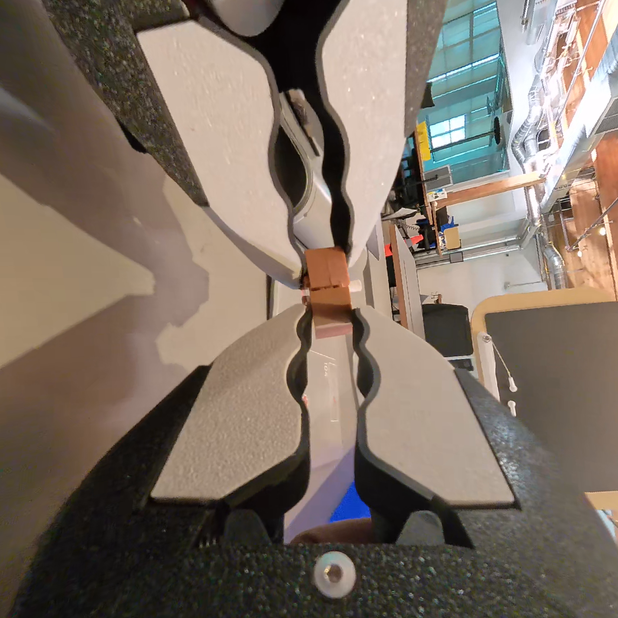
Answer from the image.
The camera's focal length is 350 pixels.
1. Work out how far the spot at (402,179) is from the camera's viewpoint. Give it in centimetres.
463.8
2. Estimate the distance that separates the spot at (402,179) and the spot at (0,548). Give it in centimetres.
504.9
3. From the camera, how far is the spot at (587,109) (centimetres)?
382.5
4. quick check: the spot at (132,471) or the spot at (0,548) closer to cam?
spot at (132,471)
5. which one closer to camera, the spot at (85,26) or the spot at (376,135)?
spot at (85,26)
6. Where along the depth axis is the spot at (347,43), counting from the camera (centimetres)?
9.7
